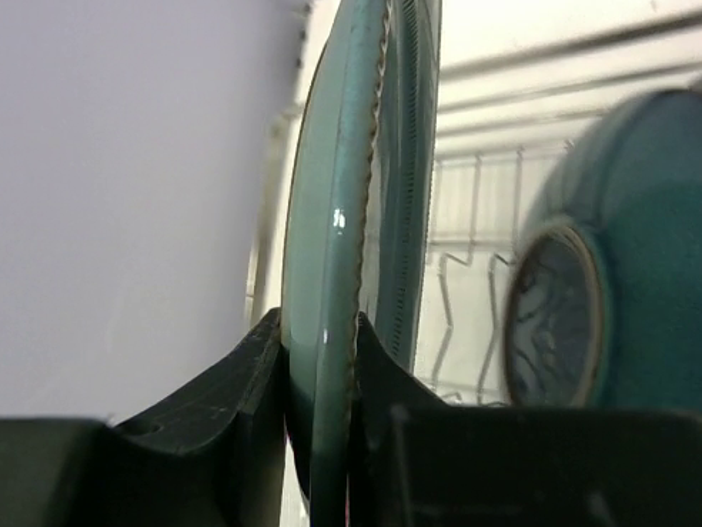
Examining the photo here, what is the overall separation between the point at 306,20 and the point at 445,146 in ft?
0.76

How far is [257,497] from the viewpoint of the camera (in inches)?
3.22

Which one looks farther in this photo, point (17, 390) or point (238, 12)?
point (238, 12)

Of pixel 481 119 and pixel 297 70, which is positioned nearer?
pixel 481 119

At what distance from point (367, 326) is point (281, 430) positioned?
0.095 ft

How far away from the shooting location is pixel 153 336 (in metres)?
0.50

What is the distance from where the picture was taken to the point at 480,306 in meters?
0.38

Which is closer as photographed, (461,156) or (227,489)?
(227,489)

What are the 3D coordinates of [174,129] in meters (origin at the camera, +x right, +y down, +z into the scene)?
(-0.156, -0.119, 0.489)

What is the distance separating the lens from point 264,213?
0.37m

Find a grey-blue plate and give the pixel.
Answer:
(341,180)

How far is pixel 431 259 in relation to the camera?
1.348ft

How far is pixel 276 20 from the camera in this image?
555 mm

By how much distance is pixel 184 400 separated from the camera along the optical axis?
0.279ft

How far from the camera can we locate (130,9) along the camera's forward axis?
448 millimetres

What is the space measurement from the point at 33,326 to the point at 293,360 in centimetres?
39.4

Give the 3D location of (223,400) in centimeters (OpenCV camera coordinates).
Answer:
(-1.9, 2.1, 8.5)

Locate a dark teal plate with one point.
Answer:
[654,294]

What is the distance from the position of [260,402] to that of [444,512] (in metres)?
0.06

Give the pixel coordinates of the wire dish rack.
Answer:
[470,264]
